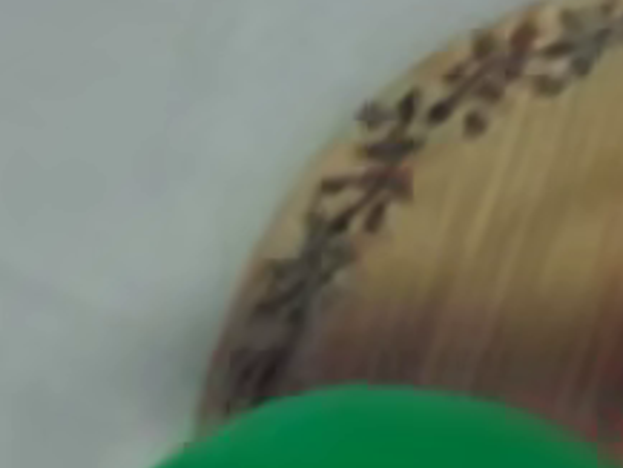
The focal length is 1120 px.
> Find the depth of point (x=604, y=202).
Its depth is about 324 mm.
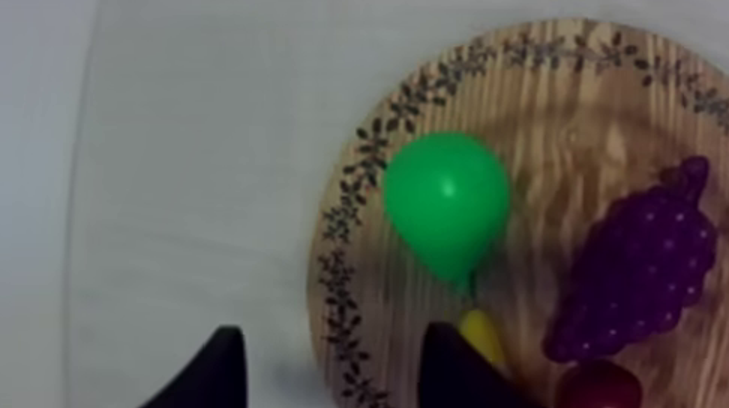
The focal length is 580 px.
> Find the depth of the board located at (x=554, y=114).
Its depth is about 346 mm.
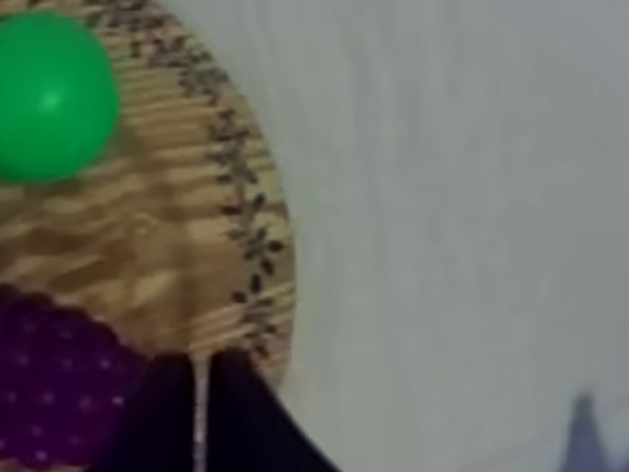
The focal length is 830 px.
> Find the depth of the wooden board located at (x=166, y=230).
Its depth is about 403 mm.
